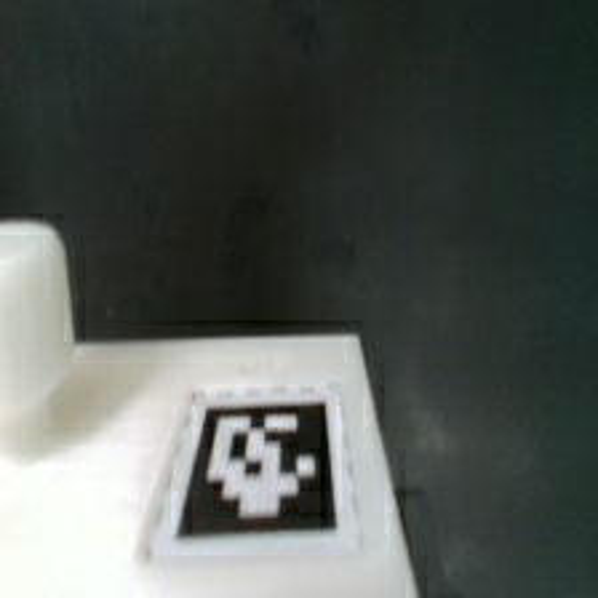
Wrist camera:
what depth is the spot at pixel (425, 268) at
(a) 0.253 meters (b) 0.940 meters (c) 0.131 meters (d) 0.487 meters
c
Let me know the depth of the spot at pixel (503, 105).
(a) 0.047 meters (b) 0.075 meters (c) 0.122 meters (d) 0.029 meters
c
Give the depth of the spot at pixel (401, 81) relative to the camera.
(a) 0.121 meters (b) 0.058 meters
a
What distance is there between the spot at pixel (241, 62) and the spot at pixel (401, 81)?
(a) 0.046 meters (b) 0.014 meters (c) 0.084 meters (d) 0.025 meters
a
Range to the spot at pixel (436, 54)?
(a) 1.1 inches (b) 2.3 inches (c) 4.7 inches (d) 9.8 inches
c
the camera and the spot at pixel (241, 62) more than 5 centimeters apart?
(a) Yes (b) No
a
